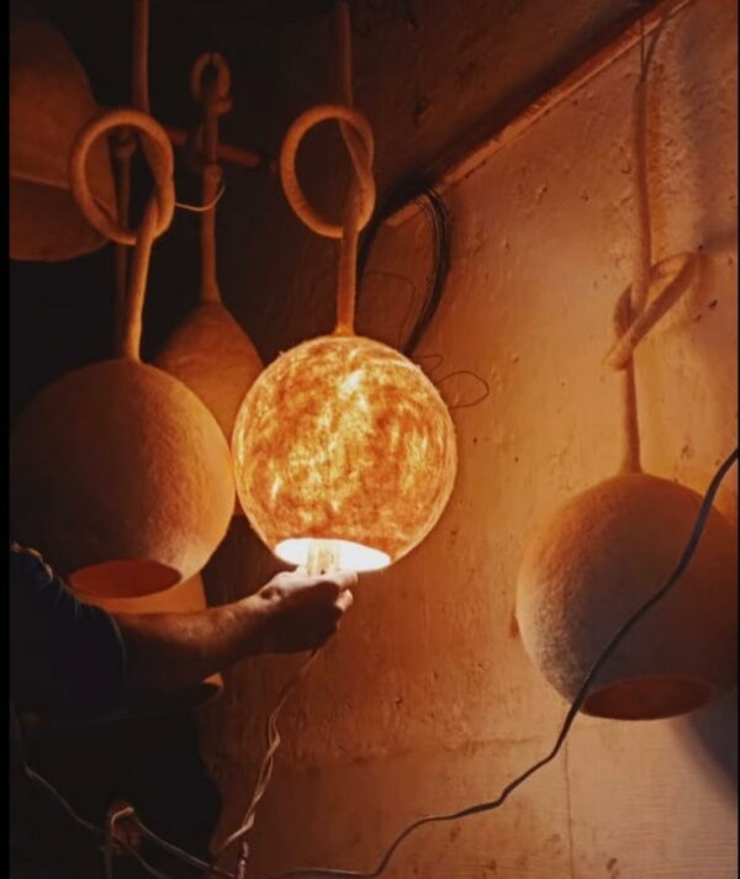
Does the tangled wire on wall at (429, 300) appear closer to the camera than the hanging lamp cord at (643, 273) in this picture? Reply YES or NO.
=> NO
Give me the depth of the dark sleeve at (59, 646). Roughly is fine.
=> 2.4 metres
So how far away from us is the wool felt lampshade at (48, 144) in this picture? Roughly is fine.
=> 2.7 metres
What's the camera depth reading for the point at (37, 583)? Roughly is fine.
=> 2.4 metres
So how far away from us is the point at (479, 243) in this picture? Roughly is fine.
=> 2.8 metres
